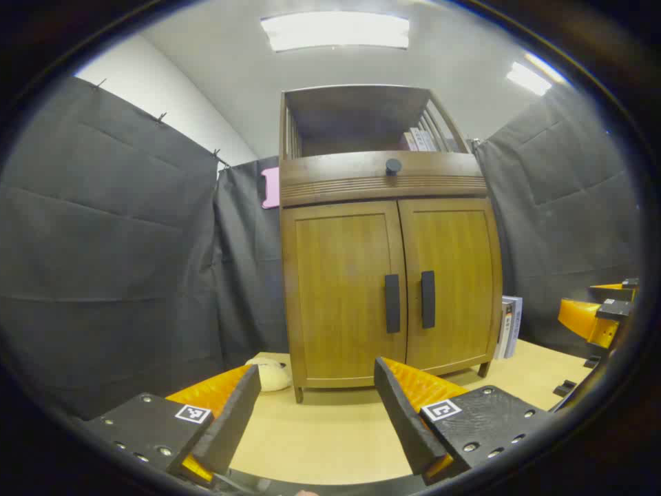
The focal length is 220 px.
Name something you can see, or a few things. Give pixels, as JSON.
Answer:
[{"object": "round dark knob", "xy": [393, 167]}, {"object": "wooden shoe cabinet", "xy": [392, 227]}]

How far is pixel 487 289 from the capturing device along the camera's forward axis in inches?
12.59

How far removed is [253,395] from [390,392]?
7.8cm

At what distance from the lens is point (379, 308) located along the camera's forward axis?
330 millimetres

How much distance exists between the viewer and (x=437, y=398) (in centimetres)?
7.2

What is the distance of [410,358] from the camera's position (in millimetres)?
314

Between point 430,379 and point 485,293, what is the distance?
323 millimetres

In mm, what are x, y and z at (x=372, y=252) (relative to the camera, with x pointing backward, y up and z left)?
(-341, -8, -65)

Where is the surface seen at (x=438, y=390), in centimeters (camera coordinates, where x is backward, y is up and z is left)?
(-7.8, -7.9, -5.6)

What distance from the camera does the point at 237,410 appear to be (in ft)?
0.230

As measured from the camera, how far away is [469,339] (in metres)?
0.312

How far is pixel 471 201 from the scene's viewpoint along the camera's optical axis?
344mm

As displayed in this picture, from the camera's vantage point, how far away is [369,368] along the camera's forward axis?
0.317 meters
